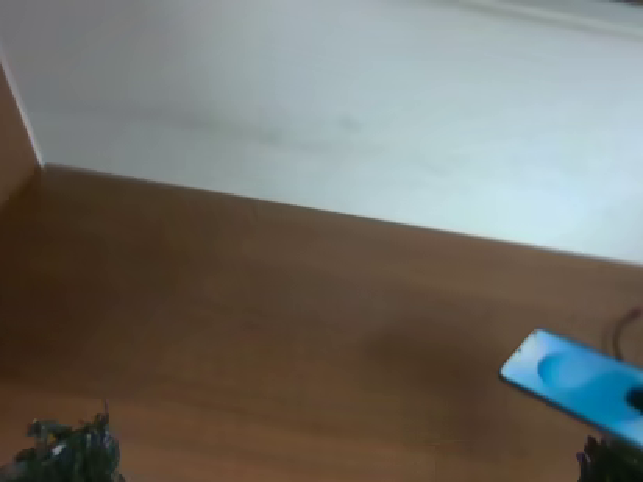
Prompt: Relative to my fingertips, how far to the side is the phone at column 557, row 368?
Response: Right: 18.8 centimetres

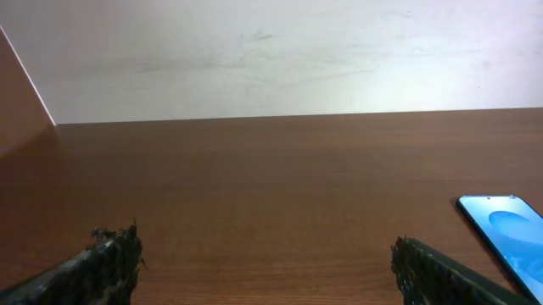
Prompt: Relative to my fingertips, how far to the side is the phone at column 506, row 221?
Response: Right: 26.9 centimetres

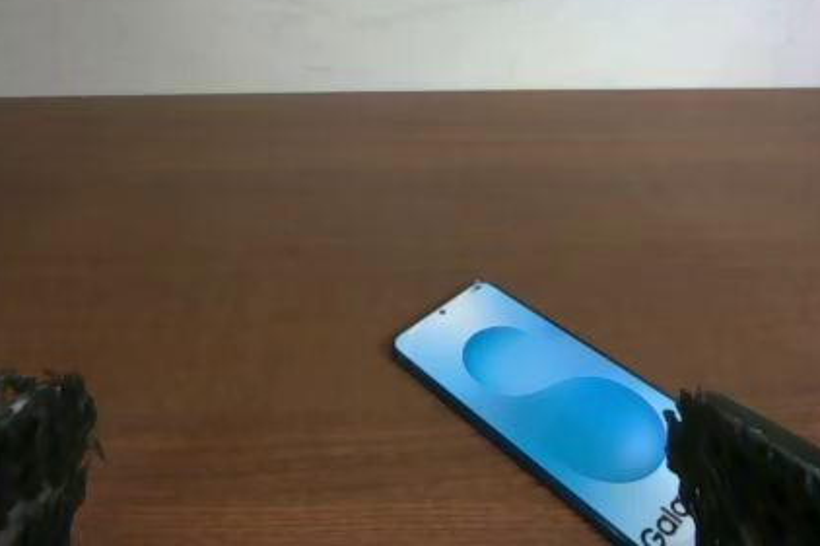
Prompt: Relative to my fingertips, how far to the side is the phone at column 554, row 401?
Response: Right: 7.5 centimetres

